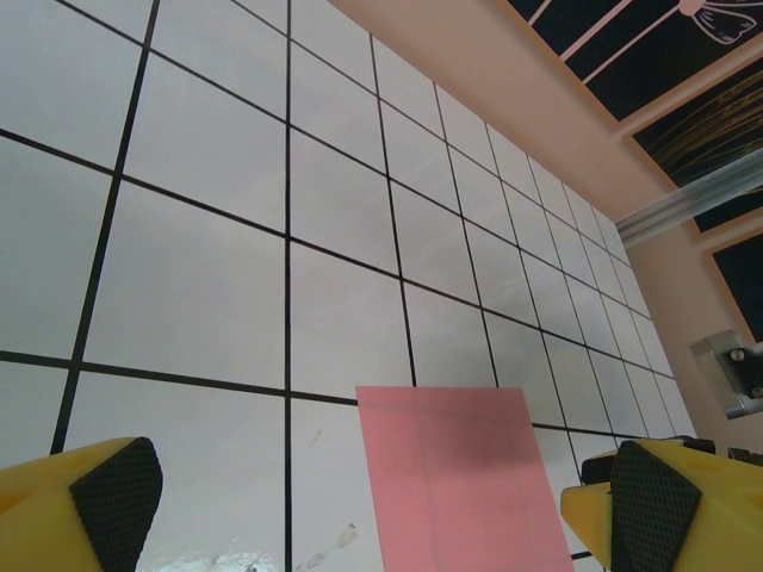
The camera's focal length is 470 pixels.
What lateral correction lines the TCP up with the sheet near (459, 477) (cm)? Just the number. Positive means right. +5.1
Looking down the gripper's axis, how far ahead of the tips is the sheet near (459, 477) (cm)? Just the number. 15.6
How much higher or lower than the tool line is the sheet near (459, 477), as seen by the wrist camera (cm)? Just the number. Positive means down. +17.9
